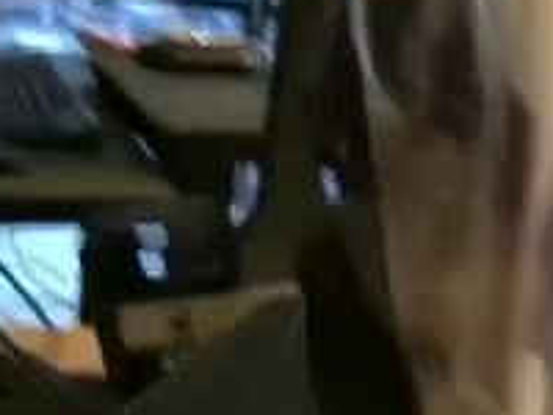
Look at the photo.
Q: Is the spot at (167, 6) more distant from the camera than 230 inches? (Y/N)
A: N
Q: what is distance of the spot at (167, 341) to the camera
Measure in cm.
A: It's roughly 23 centimetres from the lens.
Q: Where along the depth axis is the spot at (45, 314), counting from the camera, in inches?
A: The camera is 34 inches from the spot at (45, 314).
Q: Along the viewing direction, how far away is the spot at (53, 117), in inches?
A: Its depth is about 46 inches.
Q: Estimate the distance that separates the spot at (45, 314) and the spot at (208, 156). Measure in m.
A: 0.27 metres
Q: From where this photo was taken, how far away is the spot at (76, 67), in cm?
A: That's 147 centimetres.
